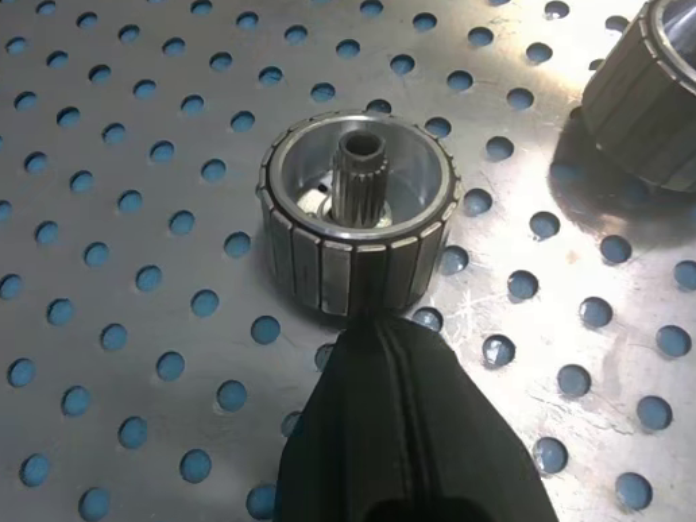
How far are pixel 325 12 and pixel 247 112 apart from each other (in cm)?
3.8

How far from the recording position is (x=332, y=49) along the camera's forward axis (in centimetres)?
14.4

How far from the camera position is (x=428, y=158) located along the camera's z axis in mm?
106

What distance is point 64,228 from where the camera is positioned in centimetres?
12.6

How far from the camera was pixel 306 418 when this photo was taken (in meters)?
0.080

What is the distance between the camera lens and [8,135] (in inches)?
5.50

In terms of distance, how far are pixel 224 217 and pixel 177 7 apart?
74 millimetres

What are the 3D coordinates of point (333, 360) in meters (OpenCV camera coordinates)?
(-0.002, 0.017, 0.091)

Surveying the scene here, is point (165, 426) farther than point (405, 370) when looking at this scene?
Yes

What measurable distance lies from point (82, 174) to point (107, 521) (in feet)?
0.271

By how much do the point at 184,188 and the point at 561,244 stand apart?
0.088 metres

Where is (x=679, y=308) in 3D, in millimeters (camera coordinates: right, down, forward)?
(67, 10, 109)

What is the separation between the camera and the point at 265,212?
0.331 feet

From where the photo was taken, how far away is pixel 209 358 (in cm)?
10.8

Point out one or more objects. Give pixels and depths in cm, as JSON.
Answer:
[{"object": "upright roller", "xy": [358, 219], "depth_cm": 10.5}]

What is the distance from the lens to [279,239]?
0.324ft

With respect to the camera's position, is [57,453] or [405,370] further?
[57,453]

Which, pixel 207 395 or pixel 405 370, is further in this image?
pixel 207 395
